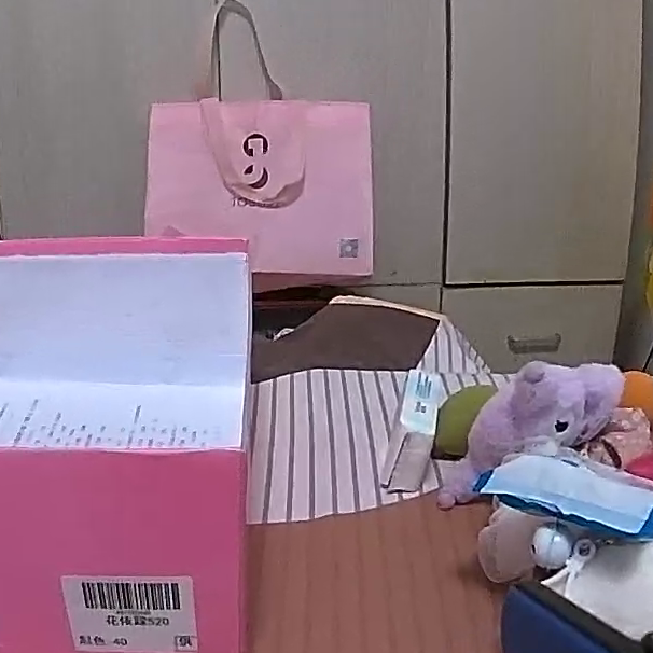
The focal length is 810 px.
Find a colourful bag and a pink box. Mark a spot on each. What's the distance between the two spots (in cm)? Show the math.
Colourful bag: at (278, 169), depth ≈ 108.4 cm
Pink box: at (39, 422), depth ≈ 51.8 cm
Gap across the image ≈ 38.3 cm
Depth gap = 108.4 - 51.8 = 56.6 cm
Straight-line distance = √(gap across the image² + depth gap²) = √(38.3² + 56.6²) = 68.3 cm
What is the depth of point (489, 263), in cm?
126.6
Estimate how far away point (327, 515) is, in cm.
42.9
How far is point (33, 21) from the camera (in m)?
1.074
